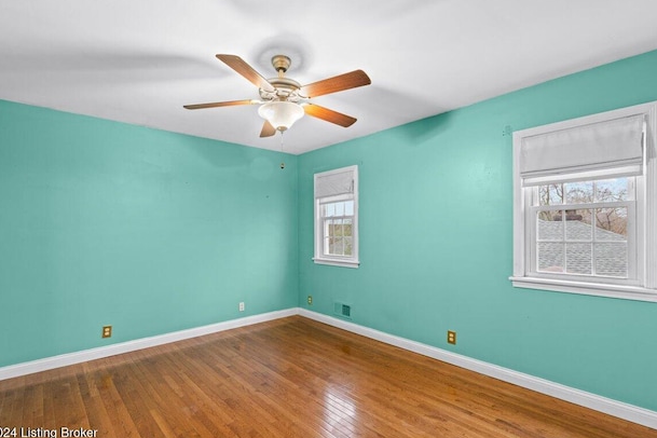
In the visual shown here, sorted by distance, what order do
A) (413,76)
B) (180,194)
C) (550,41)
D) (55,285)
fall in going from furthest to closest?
1. (180,194)
2. (55,285)
3. (413,76)
4. (550,41)

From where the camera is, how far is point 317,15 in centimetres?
194

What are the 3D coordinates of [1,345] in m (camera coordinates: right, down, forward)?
(-2.99, 1.16, 2.98)

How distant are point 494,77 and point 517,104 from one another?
16.9 inches

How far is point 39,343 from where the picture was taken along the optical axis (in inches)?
124

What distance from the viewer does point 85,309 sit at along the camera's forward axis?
11.2 ft

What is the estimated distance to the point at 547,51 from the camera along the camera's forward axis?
237cm

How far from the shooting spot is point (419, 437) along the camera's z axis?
7.22 ft

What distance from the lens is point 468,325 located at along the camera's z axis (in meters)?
3.28

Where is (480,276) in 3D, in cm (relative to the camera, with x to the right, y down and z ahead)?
(145, 55, 322)

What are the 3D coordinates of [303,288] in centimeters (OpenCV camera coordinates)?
(-39, 109, 522)

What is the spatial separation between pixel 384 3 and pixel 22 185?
11.7 feet

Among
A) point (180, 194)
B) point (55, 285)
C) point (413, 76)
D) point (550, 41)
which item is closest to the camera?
point (550, 41)

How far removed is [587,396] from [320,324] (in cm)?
302

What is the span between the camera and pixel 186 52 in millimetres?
2292

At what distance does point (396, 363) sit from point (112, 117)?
3.94 m

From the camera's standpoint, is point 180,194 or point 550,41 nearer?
point 550,41

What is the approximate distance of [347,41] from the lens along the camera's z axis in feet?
7.26

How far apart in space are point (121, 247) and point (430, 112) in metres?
3.67

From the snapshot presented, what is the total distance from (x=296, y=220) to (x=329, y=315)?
157 centimetres

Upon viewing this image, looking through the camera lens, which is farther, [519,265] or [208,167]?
[208,167]

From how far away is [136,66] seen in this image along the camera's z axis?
247 centimetres
